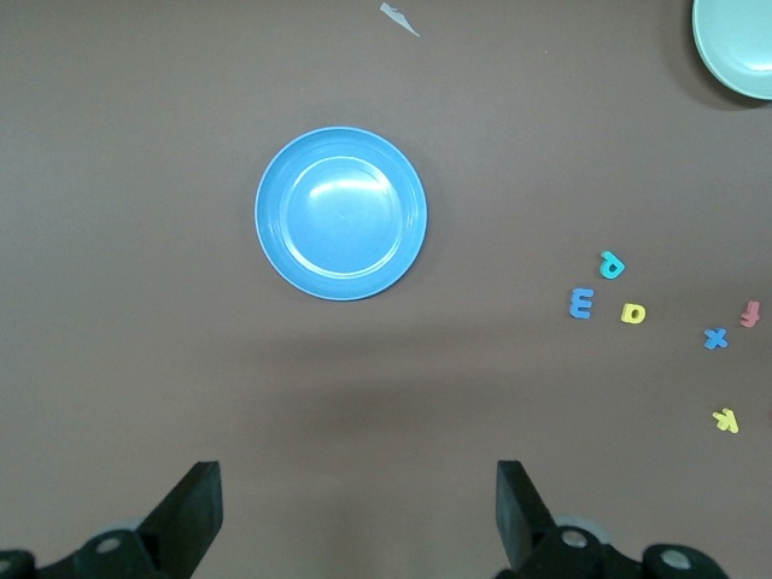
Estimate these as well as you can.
In reality, the blue plate at (341, 202) is 19.6 centimetres wide.
From the lens, the blue plate at (341, 202) is about 55.1 centimetres away.
